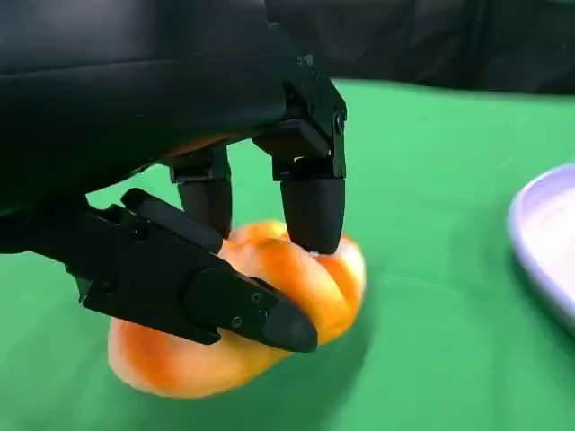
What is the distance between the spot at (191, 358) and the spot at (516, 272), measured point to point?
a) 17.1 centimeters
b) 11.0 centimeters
a)
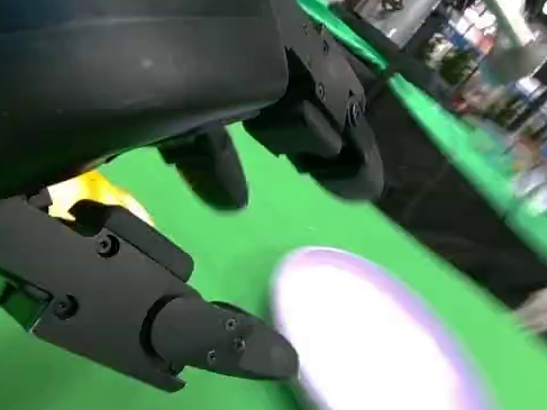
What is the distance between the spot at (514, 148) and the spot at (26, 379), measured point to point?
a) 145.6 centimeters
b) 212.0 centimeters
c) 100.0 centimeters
a)
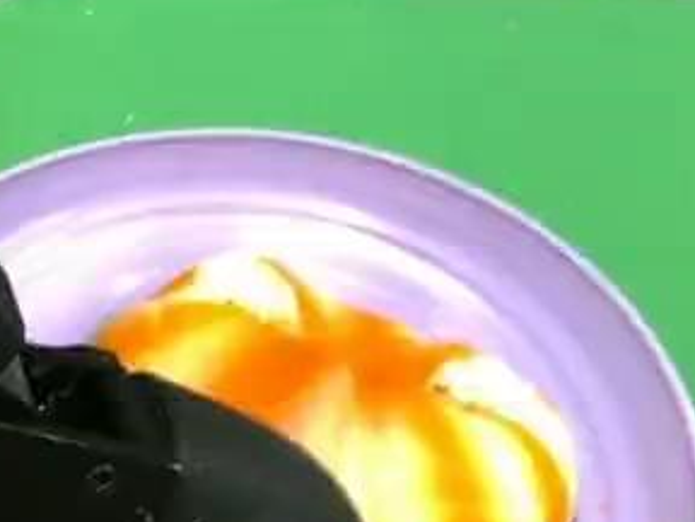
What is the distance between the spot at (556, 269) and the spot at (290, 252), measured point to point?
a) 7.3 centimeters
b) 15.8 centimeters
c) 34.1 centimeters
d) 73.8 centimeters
a)
